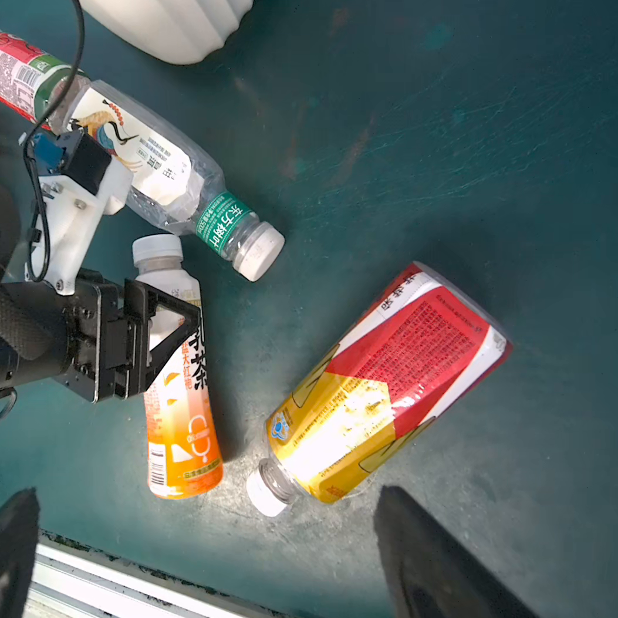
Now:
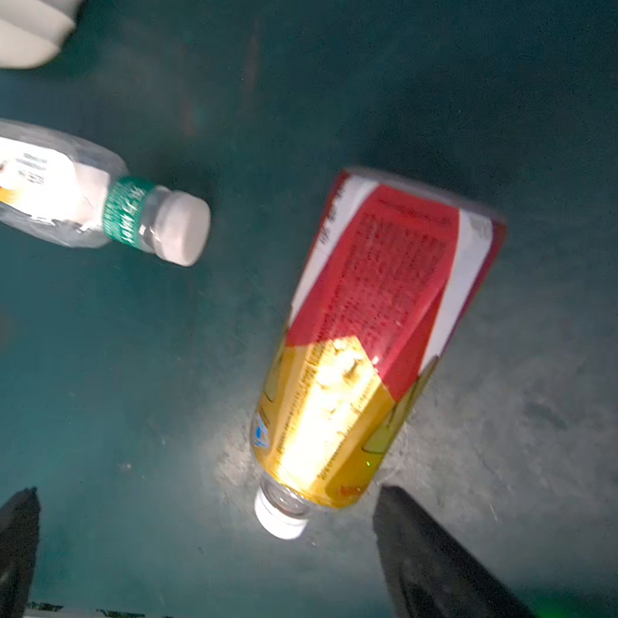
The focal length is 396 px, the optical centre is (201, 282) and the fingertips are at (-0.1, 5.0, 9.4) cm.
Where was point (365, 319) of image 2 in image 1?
[397, 373]
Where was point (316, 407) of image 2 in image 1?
[336, 422]
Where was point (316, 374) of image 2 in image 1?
[346, 399]
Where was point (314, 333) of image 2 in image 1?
[354, 369]
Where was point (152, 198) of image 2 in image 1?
[244, 219]
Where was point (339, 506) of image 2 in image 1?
[323, 501]
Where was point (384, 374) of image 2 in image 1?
[397, 417]
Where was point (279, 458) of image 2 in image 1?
[292, 450]
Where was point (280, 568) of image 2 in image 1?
[236, 541]
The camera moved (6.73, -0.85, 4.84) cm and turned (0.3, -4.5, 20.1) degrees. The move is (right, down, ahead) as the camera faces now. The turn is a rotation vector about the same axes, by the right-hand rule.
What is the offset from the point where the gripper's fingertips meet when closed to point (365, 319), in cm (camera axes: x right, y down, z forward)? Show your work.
Same point in image 1: (397, 373)
Lens distortion: small
With the camera's turn undone = (397, 373) rotated by (-0.3, 4.5, -20.1) degrees = (458, 297)
Parallax in x = 458 − 365 = 93 px
Pixels from centre = 458 − 201 = 257 px
Depth = (focal length × move right − pixels from centre × move ahead) / parallax = (396 × 6.73 − 257 × 4.84) / 93 = (2665.08 − 1243.88) / 93 = 1421.2 / 93 = 15.3 cm
Right of the camera = (x − centre x) × depth / focal length = (365 − 201) × 15.3 / 396 = 6.3 cm
Down from the camera = (y − centre y) × depth / focal length = (319 − 282) × 15.3 / 396 = 1.4 cm
Offset = (right, down, depth) − fingertips = (6.3, 1.4, 15.3) − (-0.1, 5.0, 9.4) = (6.4, -3.6, 5.9) cm
Between the fingers? no
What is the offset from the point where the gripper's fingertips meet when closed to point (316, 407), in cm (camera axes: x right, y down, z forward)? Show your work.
Same point in image 1: (336, 422)
Lens distortion: small
With the camera's turn undone = (336, 422) rotated by (-0.3, 4.5, -20.1) degrees = (414, 367)
Parallax in x = 414 − 316 = 98 px
Pixels from centre = 414 − 201 = 213 px
Depth = (focal length × move right − pixels from centre × move ahead) / parallax = (396 × 6.73 − 213 × 4.84) / 98 = (2665.08 − 1030.92) / 98 = 1634.16 / 98 = 16.7 cm
Right of the camera ≈ 4.8 cm
Down from the camera ≈ 4.9 cm
Offset = (right, down, depth) − fingertips = (4.8, 4.9, 16.7) − (-0.1, 5.0, 9.4) = (4.9, -0.1, 7.3) cm
Between the fingers? no
